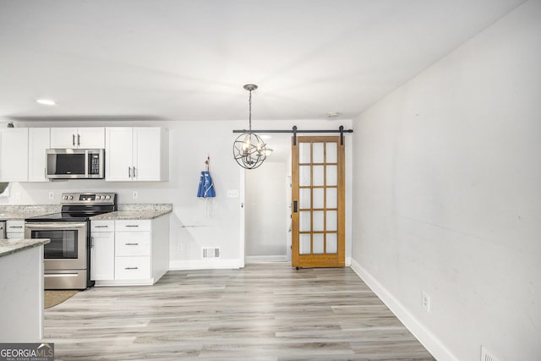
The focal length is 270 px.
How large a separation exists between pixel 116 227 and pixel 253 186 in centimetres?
334

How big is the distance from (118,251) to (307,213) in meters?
2.72

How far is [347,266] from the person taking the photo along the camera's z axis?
4301 millimetres

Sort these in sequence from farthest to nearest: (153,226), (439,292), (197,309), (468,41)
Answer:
1. (153,226)
2. (197,309)
3. (439,292)
4. (468,41)

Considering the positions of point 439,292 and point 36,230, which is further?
point 36,230

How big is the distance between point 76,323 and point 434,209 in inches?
137

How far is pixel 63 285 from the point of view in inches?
135

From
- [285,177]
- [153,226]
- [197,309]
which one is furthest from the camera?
[285,177]

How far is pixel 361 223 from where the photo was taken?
3.92 meters

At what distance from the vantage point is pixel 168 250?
420 centimetres

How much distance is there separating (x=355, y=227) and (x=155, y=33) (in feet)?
11.8

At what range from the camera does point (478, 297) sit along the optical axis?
5.69ft

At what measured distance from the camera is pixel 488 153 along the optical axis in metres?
1.65

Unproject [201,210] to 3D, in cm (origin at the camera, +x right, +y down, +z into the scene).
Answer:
(-109, 48, 426)

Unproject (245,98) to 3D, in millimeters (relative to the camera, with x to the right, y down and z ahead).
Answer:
(-290, -952, 3129)

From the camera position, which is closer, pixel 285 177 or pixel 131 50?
pixel 131 50

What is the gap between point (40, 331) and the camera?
1.99 metres

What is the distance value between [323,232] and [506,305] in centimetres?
283

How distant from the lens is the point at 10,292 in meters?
1.76

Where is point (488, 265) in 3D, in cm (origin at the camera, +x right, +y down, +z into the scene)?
(134, 52, 165)

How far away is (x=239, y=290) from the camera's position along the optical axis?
3.44m

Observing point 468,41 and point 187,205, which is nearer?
point 468,41

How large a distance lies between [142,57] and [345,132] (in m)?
3.09
